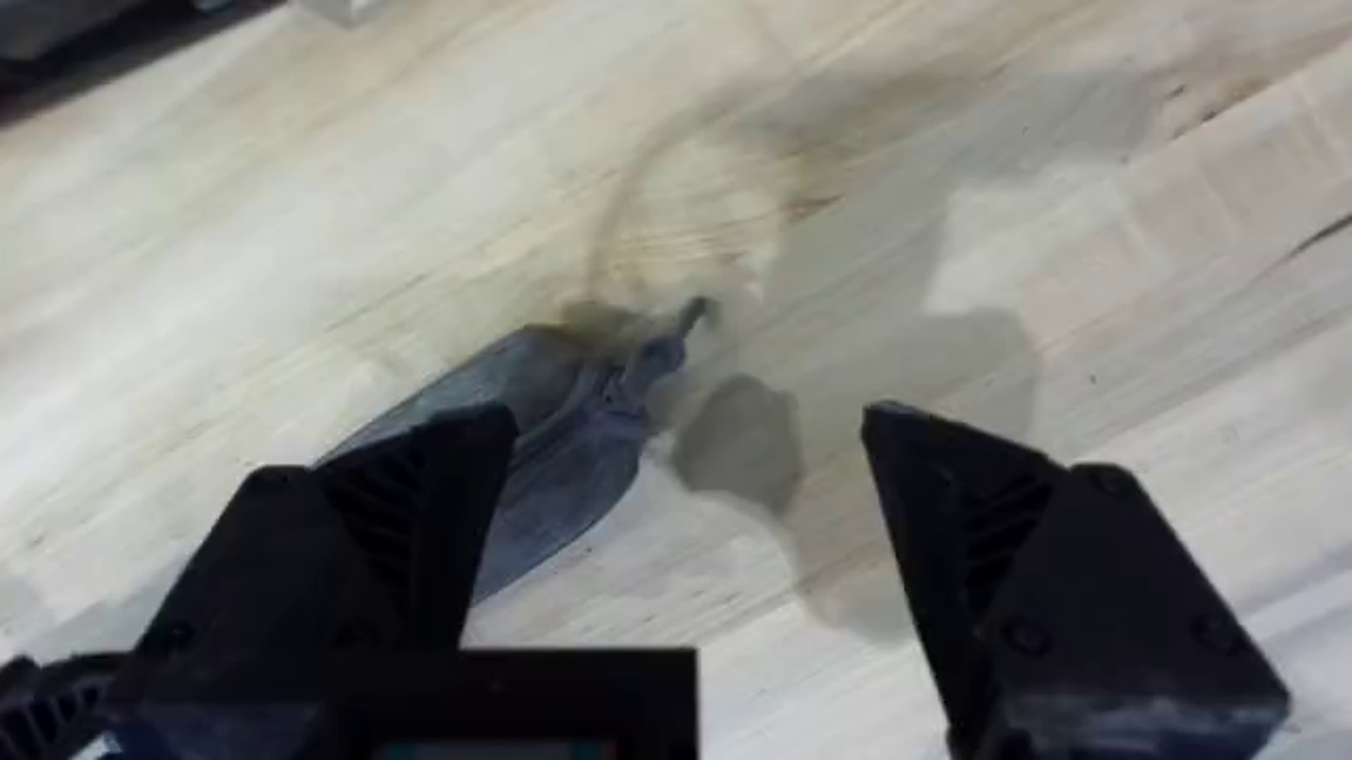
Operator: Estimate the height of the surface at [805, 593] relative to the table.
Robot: 0 millimeters
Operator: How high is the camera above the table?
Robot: 318 millimeters
